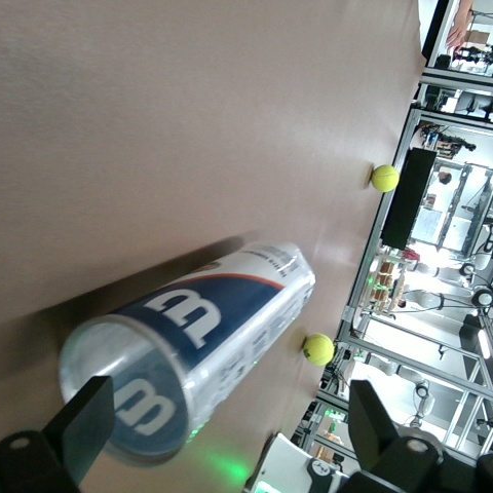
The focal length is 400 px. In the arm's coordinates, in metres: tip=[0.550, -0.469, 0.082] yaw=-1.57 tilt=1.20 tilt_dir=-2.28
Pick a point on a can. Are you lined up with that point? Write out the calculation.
Can: at (207, 333)
Spot straight below the gripper: (177, 375)
Offset right in the image: about 0.026 m
Offset up in the image: about -0.001 m
Image right, in the arm's axes = (cos(yaw), sin(yaw)) = (cos(-1.57), sin(-1.57)) = (0.001, -1.000)
Image up, in the arm's axes = (-sin(yaw), cos(yaw)) = (1.000, 0.001)
Move = offset right * image right + offset up * image up = 0.026 * (0.001, -1.000) + (-0.001) * (1.000, 0.001) = (-0.001, -0.026) m
Target = tip + move = (0.550, -0.469) + (-0.001, -0.026) = (0.549, -0.495) m
Distance to move = sqrt((-0.001)^2 + (-0.026)^2) = 0.026 m
Lined up (within 0.02 m)? 0.026 >= 0.02, so no
